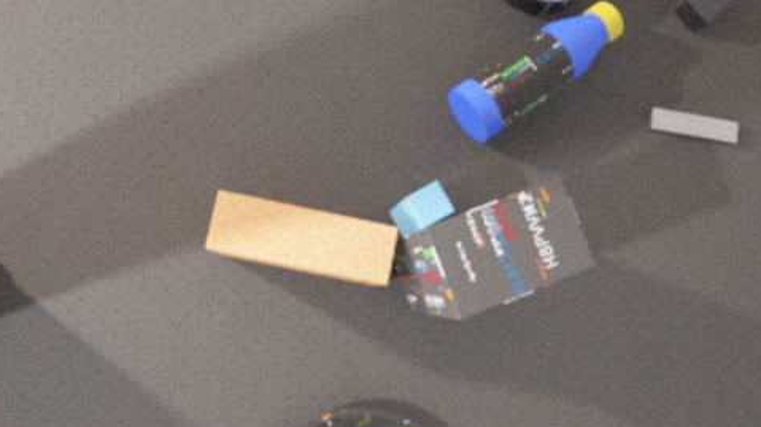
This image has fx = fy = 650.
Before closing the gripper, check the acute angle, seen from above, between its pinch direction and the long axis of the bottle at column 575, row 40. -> roughly 35°
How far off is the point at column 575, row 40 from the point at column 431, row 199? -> roughly 17.2 cm
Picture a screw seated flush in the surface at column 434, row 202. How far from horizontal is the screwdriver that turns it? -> roughly 90°
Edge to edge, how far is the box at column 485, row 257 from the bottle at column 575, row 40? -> roughly 4.8 cm
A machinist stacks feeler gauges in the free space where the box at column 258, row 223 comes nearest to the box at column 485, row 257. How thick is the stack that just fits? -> roughly 0.5 cm
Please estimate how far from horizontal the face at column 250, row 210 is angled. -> roughly 0°
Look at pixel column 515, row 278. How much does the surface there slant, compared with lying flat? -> roughly 0°
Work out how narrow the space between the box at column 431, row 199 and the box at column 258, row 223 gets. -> roughly 1.4 cm
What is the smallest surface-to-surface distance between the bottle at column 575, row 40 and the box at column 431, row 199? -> roughly 6.1 cm
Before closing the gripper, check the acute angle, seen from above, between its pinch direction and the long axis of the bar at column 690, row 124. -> roughly 9°
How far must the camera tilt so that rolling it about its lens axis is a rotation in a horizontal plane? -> roughly 9°
